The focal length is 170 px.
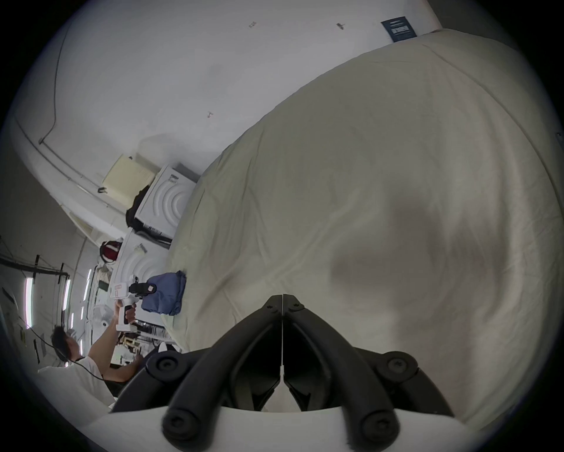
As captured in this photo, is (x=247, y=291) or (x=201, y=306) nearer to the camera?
(x=247, y=291)

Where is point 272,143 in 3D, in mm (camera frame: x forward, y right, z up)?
(465, -30, 250)

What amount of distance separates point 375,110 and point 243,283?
0.40 metres

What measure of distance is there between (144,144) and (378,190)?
1824 mm

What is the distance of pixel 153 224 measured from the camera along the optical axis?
3.244 feet

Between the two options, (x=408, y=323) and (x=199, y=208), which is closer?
(x=408, y=323)

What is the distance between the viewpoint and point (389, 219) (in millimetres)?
155

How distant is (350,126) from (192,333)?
572mm

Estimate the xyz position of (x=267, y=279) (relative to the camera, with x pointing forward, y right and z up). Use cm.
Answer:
(23.8, -2.2, -7.9)

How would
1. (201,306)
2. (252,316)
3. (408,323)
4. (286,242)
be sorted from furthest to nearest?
(201,306)
(286,242)
(408,323)
(252,316)

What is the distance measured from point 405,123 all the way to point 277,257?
0.29 m

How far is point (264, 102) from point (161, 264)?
1.28 meters

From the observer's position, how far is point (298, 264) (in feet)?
0.70

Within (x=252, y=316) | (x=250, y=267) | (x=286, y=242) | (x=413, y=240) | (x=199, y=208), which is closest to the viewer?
(x=252, y=316)

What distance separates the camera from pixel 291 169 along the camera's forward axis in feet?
1.06

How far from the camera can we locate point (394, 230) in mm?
147

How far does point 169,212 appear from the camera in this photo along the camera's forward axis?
1108mm

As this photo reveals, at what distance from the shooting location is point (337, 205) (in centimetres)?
21.1

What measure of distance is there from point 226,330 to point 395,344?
26.1 centimetres

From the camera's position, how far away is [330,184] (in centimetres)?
23.5

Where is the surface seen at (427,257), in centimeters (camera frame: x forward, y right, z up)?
(11.4, 13.3, -2.8)

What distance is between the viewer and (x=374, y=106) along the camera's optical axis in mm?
234

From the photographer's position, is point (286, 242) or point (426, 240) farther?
point (286, 242)
